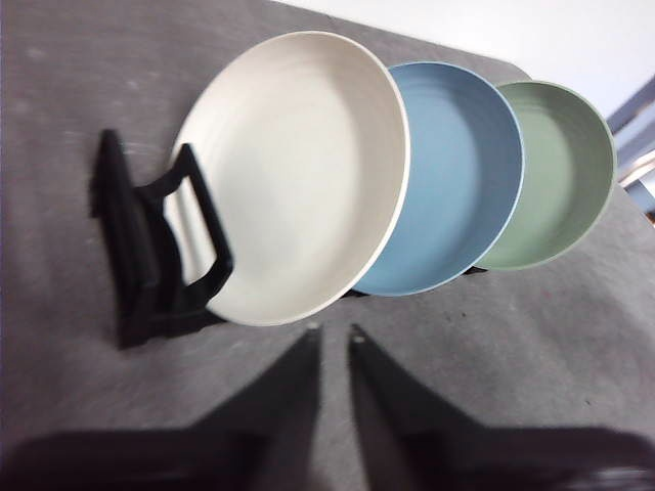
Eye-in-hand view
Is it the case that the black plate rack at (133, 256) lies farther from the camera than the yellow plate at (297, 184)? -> no
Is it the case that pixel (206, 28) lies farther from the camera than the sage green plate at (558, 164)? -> yes
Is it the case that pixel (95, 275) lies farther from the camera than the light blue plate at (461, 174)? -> no
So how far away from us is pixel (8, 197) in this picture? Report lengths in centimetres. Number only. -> 32.9
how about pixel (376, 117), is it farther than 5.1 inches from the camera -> yes
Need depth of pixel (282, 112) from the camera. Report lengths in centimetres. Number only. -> 35.3
